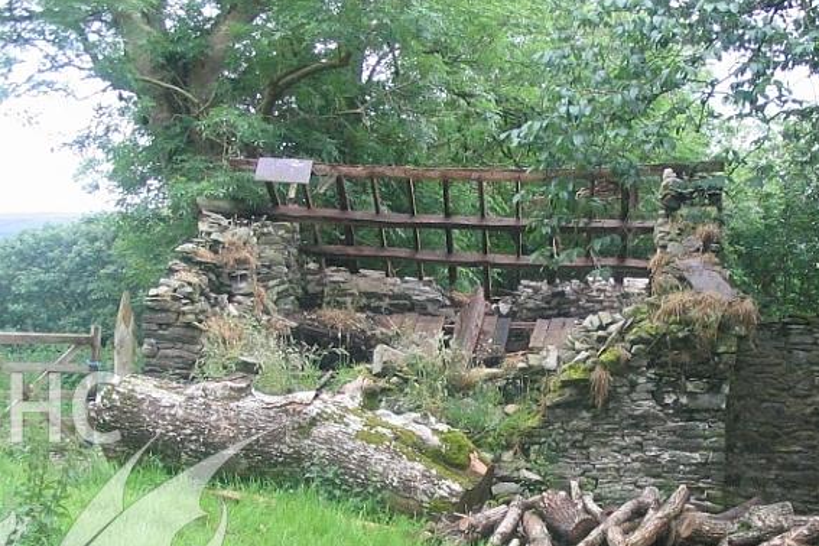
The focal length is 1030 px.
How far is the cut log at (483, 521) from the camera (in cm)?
748.8
